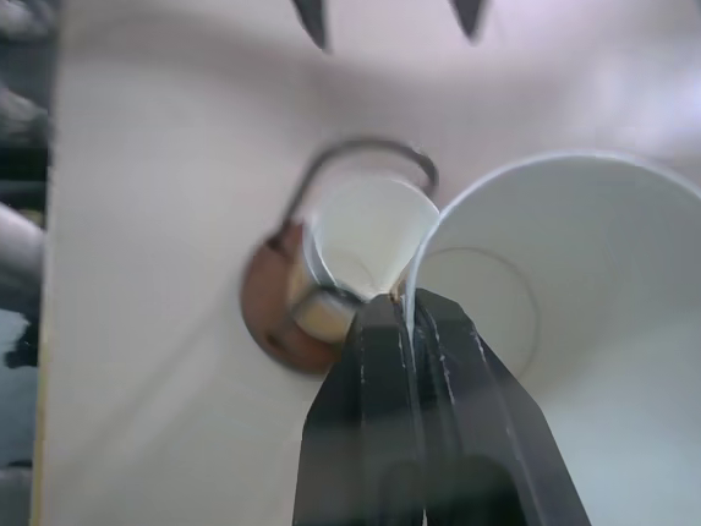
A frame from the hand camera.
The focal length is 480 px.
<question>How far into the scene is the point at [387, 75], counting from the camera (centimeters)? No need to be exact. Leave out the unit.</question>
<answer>42</answer>
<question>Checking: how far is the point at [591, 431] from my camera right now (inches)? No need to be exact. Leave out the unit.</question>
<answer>5</answer>
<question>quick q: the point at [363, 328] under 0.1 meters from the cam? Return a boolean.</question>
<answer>True</answer>
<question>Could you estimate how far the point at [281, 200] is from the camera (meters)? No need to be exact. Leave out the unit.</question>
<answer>0.35</answer>
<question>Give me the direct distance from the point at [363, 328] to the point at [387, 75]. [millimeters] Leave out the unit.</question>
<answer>390</answer>
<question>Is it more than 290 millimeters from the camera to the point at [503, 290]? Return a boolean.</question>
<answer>False</answer>
